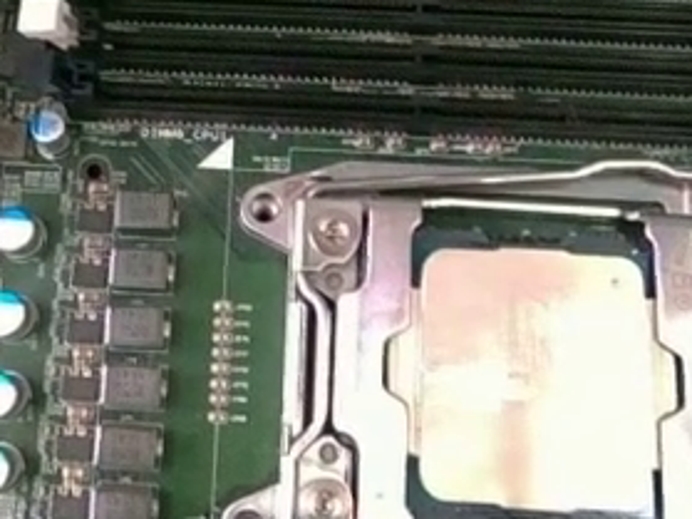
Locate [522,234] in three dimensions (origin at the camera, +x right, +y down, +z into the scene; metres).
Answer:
(0.031, -0.005, 0.182)

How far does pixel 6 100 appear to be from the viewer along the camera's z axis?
0.18m

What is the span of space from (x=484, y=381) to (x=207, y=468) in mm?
50

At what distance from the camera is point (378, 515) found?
0.17 meters

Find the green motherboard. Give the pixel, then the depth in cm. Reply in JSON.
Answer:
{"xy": [177, 329], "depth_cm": 17.6}

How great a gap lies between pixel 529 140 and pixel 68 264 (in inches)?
3.47

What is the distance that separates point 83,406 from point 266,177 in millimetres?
53

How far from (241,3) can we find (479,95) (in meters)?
0.05

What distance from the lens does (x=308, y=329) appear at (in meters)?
0.17

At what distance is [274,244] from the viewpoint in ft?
0.59

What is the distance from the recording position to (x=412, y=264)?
6.99 inches

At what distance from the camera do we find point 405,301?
0.17 m

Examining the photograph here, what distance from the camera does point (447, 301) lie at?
17.4cm

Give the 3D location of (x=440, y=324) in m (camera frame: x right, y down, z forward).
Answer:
(0.016, 0.011, 0.173)

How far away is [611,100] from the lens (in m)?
0.19
